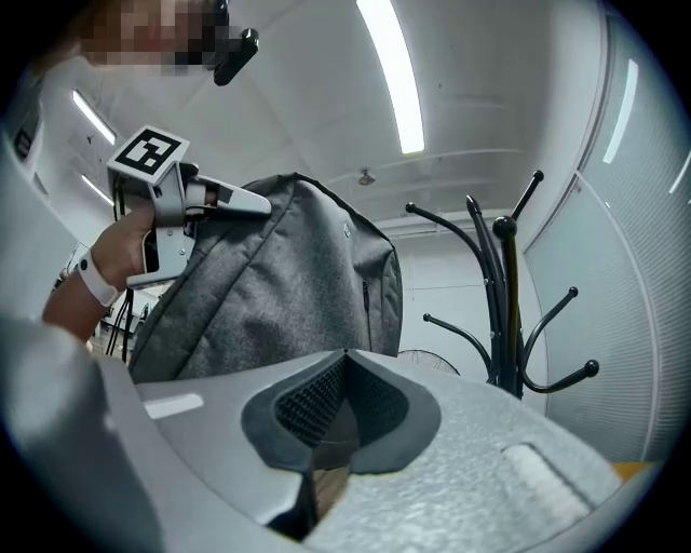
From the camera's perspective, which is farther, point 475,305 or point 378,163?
point 378,163

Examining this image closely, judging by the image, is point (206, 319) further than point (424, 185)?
No

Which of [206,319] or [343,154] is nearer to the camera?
[206,319]

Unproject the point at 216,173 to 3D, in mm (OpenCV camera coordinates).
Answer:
(-2212, -1680, 2072)

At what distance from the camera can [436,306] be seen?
5.428 ft

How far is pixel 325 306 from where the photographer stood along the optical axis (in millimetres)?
192

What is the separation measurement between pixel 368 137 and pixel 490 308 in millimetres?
2182

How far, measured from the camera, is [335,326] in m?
0.189

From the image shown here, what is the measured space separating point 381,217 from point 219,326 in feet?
7.708

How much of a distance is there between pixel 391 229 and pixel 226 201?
6.102 ft

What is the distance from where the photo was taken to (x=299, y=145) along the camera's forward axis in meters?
1.768

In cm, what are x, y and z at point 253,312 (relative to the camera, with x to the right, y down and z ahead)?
(-8.8, 3.8, 13.9)

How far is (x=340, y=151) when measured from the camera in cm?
181.9

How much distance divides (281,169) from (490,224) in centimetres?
284.1

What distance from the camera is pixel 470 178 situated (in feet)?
5.055

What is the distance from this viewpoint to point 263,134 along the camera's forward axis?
1640mm

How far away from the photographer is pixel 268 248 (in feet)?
0.588

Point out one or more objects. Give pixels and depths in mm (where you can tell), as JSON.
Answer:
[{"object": "backpack", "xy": [282, 282], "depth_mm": 171}, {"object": "coat rack", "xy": [503, 302]}]
